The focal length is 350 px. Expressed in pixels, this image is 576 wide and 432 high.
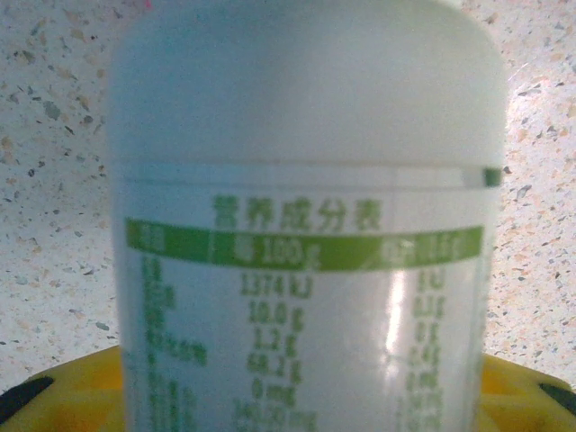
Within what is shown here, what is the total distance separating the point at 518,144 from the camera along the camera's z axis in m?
0.116

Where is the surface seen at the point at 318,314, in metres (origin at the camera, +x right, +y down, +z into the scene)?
(0.003, 0.011, 0.038)

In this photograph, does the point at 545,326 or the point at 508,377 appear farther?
the point at 545,326

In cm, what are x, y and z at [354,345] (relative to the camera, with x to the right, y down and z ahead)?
(0.7, 1.4, 3.8)

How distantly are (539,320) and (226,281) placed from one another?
0.573 ft

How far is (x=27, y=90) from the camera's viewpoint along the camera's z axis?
98mm

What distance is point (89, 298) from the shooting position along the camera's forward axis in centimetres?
13.4

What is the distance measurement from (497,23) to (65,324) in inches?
7.21

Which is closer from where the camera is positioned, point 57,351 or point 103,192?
point 103,192

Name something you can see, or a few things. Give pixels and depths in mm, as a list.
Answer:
- white bottle (306, 181): 38 mm

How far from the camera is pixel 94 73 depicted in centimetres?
9.7

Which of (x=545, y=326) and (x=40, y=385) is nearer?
(x=40, y=385)

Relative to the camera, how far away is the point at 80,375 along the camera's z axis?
65mm

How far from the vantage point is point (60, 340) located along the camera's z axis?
14.3 cm

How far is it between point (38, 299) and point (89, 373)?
89 mm

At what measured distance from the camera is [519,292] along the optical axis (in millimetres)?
148

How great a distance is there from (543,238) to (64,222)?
177 mm

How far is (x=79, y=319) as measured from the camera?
0.456 ft
